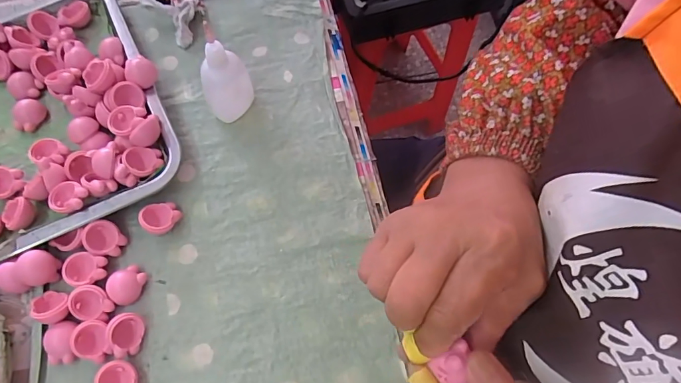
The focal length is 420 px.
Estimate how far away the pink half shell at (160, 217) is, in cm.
36.0
